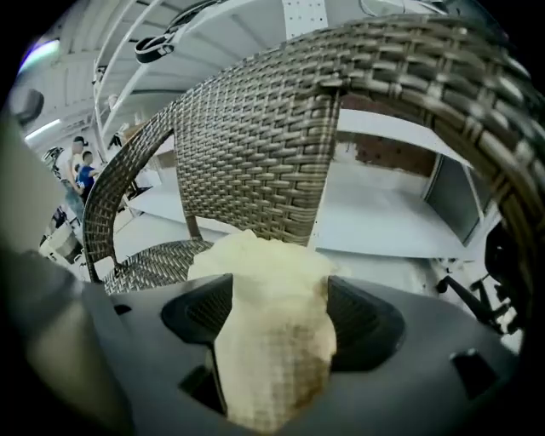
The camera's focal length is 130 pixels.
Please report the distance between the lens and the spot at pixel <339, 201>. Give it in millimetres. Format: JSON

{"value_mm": 724}

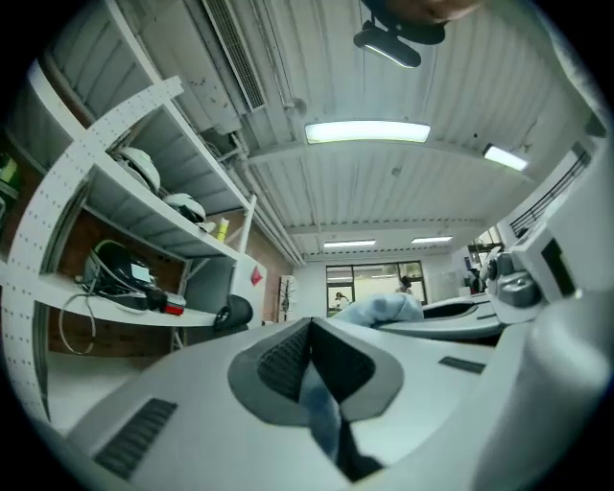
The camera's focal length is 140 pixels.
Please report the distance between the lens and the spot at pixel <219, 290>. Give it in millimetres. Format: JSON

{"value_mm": 942}

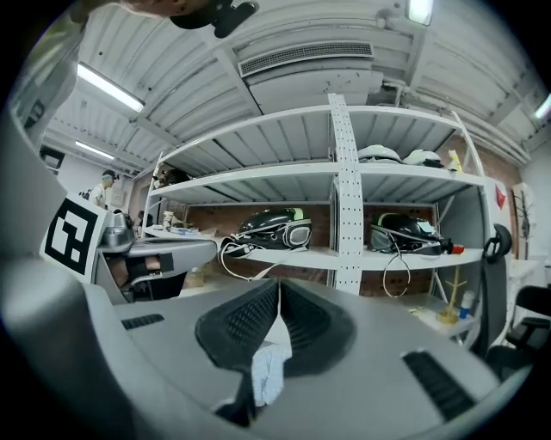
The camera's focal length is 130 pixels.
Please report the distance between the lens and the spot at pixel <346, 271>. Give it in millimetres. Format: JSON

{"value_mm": 459}

